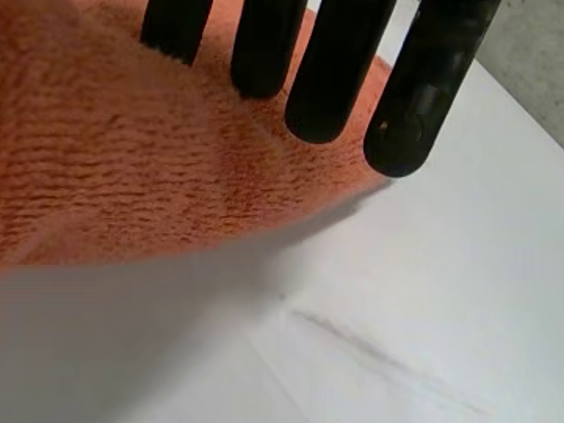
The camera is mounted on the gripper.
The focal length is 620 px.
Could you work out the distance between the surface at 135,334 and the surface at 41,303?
2.3 centimetres
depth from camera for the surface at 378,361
19.5 centimetres
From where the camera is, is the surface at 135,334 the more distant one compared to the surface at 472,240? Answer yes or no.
no
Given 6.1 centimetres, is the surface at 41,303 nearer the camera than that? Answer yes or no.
no
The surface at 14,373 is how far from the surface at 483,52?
60.8 centimetres
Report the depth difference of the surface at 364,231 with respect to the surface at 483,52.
-39.8 centimetres
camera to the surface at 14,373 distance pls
11.9 centimetres
